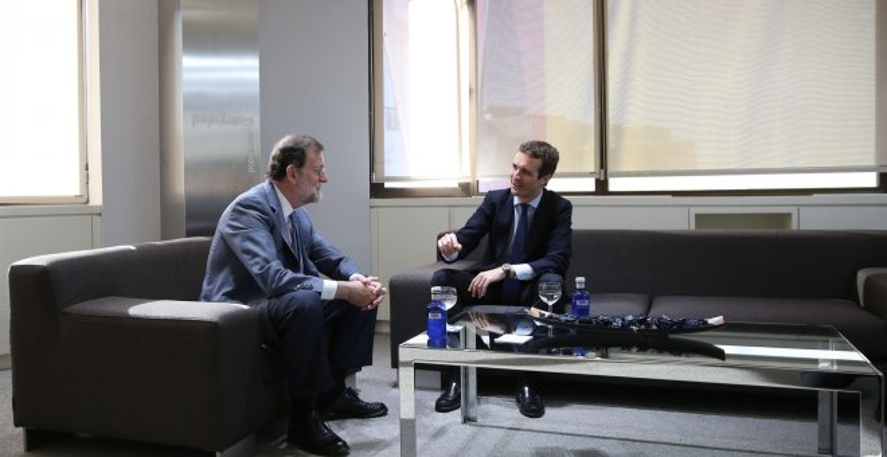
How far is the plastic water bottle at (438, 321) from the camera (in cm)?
252.5
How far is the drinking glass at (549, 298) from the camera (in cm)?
282.4
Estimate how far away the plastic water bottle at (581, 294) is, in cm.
290.0
